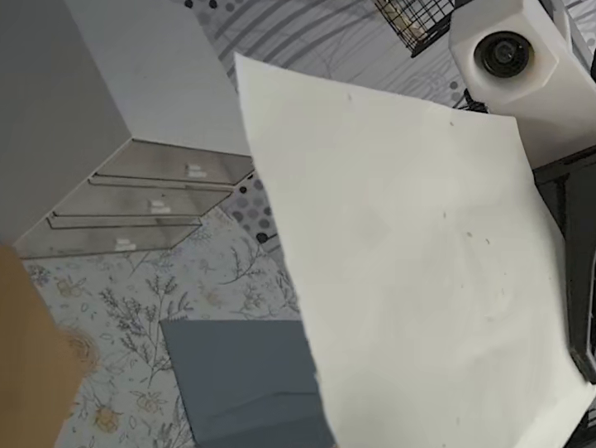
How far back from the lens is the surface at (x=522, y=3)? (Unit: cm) 17 cm
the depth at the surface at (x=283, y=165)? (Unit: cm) 10 cm
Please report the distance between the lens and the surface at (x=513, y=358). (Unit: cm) 13 cm
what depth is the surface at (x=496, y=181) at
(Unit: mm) 165 mm
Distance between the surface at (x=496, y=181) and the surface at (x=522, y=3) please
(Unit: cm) 6 cm
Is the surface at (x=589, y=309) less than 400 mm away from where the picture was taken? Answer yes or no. yes
